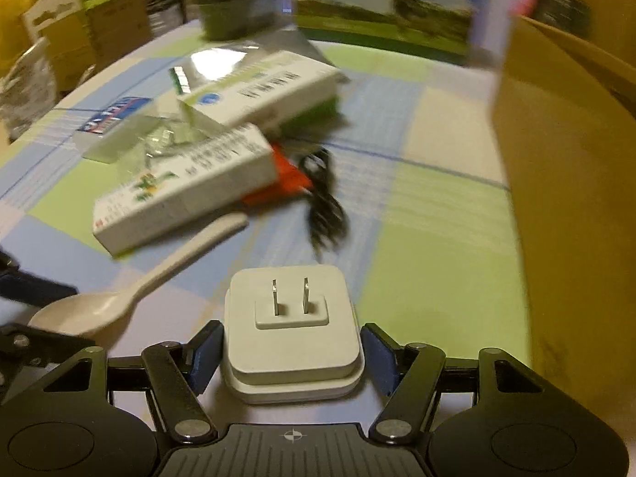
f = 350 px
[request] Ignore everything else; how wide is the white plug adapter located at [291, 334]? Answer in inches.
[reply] 2 in
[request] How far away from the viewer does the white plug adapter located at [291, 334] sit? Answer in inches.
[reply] 5 in
